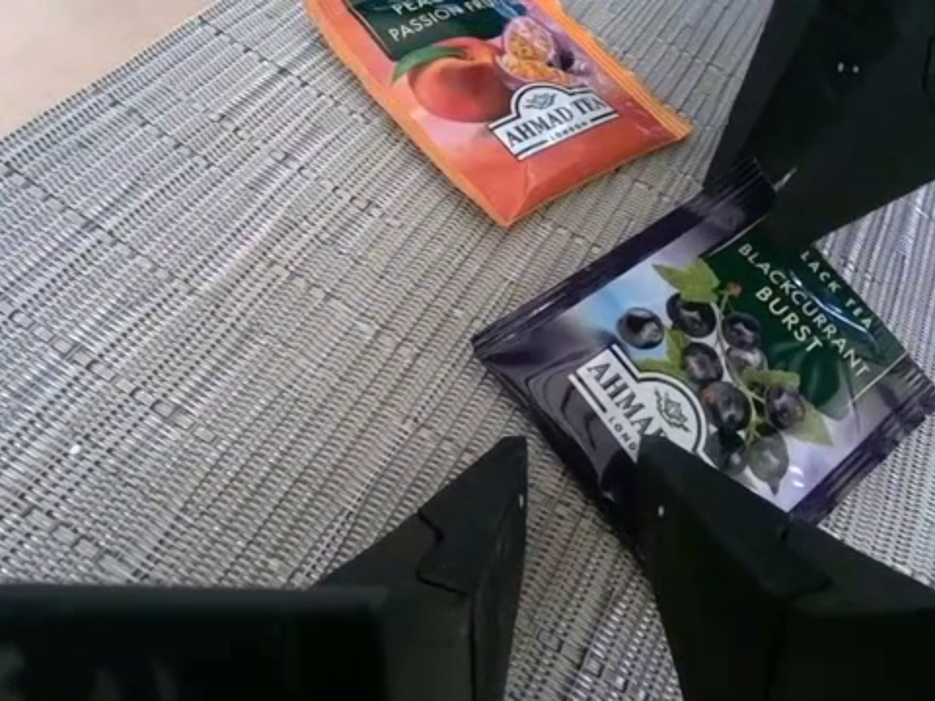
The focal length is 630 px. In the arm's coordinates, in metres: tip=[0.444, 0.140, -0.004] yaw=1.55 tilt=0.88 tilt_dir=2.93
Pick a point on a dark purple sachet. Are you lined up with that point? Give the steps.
Dark purple sachet: pixel (715, 370)
Going straight down, the gripper lands at: (552, 490)
Error right in the picture ≈ 0.033 m
Error up in the picture ≈ 0.024 m
Picture right, in the arm's axes = (cos(yaw), sin(yaw)) = (cos(1.55), sin(1.55)) = (0.021, 1.000)
Picture up, in the arm's axes = (-sin(yaw), cos(yaw)) = (-1.000, 0.021)
Move = error right * picture right + error up * picture up = 0.033 * (0.021, 1.000) + 0.024 * (-1.000, 0.021) = (-0.023, 0.034) m
Goal = tip + move = (0.444, 0.140) + (-0.023, 0.034) = (0.421, 0.174) m
Length of the move = sqrt((-0.023)^2 + 0.034^2) = 0.041 m
Lined up (within 0.02 m)? 0.041 >= 0.02, so no
